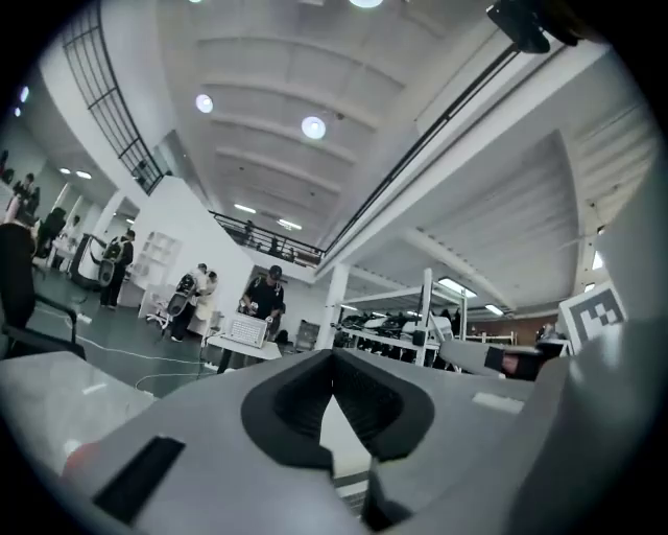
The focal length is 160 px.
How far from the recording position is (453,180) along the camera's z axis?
3.261ft

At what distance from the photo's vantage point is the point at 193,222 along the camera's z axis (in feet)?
9.302

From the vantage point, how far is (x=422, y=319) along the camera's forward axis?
39.53 inches

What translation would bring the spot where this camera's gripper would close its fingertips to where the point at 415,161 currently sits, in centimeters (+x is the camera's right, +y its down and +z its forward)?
(79.9, -111.5, 116.8)

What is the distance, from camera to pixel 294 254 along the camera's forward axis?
5423 mm

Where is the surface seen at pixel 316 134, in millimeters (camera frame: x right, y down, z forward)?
(-394, -3135, 3010)

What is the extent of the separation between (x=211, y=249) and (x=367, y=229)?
3289 mm

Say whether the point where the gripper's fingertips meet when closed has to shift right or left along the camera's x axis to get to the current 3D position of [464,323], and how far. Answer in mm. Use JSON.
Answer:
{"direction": "right", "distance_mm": 1186}

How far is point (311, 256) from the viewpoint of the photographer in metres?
5.548

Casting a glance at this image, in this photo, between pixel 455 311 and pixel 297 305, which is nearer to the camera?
pixel 455 311

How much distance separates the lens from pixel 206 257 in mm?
2871

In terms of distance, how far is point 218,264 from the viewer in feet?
9.937

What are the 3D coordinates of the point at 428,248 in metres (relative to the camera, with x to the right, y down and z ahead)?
(1.360, -0.304, 2.071)

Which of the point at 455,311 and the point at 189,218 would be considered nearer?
the point at 455,311

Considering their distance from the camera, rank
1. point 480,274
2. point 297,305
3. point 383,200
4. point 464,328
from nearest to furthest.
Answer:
1. point 464,328
2. point 383,200
3. point 480,274
4. point 297,305

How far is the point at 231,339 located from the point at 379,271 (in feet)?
10.417

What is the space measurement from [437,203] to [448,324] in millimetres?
1083

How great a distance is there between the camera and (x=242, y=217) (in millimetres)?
5497

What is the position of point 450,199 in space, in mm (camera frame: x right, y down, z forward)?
(1050, -634, 1171)

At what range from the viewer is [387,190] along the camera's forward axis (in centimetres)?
172.2

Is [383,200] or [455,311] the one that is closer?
[455,311]

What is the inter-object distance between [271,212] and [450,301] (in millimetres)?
6372

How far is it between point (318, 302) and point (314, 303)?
0.157 metres

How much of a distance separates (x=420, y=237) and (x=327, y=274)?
2455 mm

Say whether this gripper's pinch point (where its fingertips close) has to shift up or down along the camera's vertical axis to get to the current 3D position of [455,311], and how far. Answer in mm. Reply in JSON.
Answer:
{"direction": "down", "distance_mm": 370}

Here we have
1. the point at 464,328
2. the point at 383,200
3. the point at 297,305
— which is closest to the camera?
the point at 464,328

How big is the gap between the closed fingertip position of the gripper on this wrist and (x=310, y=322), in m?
5.838
